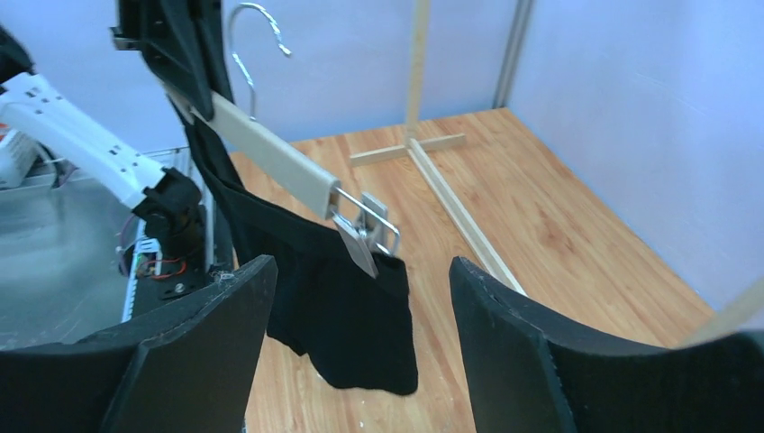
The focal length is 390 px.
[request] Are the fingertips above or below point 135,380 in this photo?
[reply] Above.
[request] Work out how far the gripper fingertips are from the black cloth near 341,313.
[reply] About 16.6cm.
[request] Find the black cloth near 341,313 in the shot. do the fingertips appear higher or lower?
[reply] Higher.
